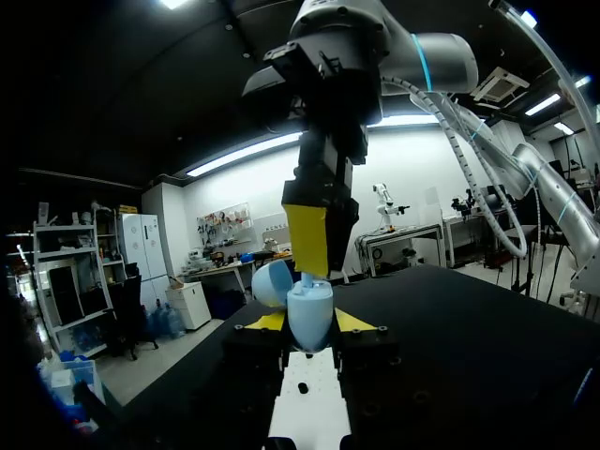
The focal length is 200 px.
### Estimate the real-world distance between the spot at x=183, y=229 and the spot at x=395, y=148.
4.19 m

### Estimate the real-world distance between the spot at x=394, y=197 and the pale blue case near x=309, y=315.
3.18 m

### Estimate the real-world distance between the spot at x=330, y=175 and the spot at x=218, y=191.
3.81 m

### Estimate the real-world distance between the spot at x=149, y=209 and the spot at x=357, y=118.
4.25 m

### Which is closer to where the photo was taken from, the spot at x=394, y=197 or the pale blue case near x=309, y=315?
the pale blue case near x=309, y=315

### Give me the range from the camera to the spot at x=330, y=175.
0.09 m

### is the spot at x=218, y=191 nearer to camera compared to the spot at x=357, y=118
no

